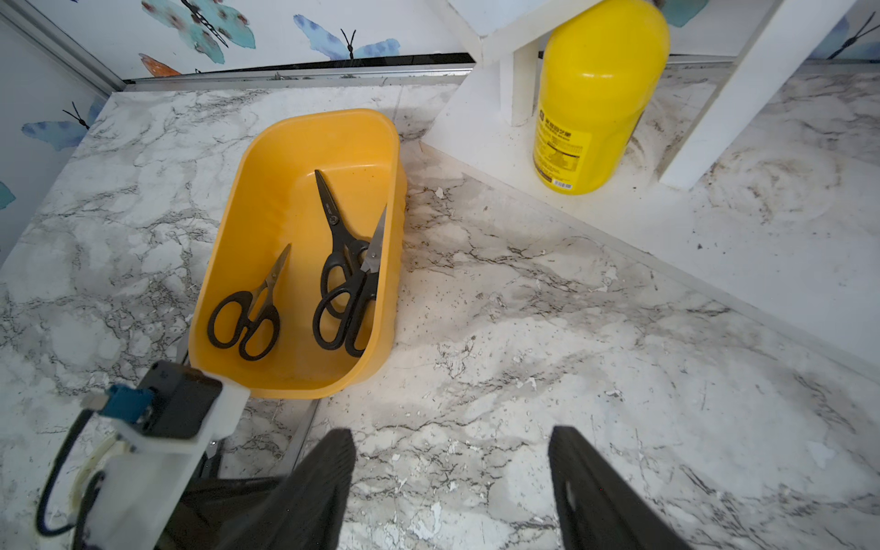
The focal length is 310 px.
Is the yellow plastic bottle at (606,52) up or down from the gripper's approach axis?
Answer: up
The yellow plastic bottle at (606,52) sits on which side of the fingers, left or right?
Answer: right
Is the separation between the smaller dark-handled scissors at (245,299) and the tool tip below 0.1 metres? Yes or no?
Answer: No.
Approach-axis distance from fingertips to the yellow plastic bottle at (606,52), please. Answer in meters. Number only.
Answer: 0.152
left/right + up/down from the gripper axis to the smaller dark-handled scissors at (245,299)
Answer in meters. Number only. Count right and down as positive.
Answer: -0.180, 0.056
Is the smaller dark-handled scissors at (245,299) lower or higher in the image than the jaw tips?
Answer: Higher.
